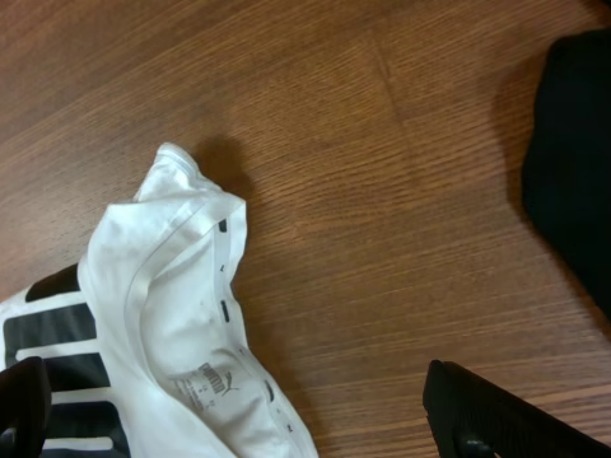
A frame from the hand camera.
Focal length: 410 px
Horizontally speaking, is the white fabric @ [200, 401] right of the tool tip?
no
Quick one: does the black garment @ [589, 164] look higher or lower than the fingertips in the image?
higher
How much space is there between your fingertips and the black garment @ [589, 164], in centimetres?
20.6
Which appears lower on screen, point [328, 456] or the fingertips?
point [328, 456]
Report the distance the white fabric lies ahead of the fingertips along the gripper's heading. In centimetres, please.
9.7
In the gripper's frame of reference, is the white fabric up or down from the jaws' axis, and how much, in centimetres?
11.2 down
